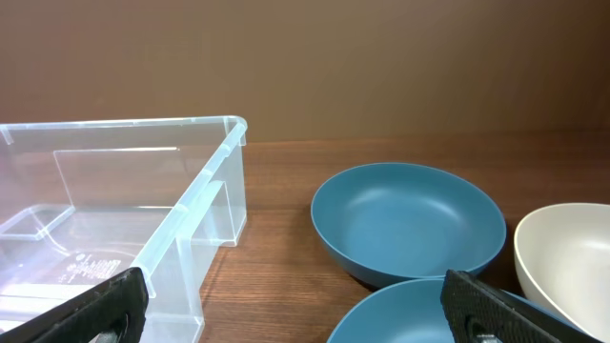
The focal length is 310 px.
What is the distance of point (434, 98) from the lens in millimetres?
572

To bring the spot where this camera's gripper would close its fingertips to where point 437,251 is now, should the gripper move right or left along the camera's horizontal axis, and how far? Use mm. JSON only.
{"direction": "right", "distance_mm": 151}

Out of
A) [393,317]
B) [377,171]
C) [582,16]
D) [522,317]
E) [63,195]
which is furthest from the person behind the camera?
[582,16]

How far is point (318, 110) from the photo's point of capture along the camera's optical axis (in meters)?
0.60

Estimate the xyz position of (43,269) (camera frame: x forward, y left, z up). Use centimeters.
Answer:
(35.5, 30.0, -11.5)

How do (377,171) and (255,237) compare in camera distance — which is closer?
(255,237)

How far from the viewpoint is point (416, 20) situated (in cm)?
50.8

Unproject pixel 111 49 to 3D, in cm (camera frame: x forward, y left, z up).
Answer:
(55.7, 34.6, 22.1)

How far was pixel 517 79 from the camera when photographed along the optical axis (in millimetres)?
547

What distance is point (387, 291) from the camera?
9.55 inches

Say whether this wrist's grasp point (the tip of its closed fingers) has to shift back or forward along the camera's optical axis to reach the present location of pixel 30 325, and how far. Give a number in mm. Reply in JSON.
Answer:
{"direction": "back", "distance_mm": 35}

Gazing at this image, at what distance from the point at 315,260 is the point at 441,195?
0.18 meters

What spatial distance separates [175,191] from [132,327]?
1.206ft

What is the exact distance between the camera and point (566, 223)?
0.32 m

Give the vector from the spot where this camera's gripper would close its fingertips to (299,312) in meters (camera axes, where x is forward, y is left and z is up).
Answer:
(0.193, 0.002, -0.098)

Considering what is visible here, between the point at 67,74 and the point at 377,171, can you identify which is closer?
the point at 377,171

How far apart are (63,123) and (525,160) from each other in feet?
2.26

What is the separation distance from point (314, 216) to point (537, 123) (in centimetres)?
52.1

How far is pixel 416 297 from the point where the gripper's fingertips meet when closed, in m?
0.19

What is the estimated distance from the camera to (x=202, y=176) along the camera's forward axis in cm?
25.8

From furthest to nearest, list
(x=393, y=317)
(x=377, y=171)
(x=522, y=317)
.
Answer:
(x=377, y=171) > (x=393, y=317) > (x=522, y=317)

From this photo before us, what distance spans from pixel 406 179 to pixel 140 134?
35.4 centimetres

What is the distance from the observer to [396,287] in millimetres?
244

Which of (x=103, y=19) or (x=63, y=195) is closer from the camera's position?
(x=63, y=195)

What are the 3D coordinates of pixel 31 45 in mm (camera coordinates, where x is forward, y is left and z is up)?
(561, 495, 229)

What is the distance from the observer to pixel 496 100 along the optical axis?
1.862 feet

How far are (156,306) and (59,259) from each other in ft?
0.79
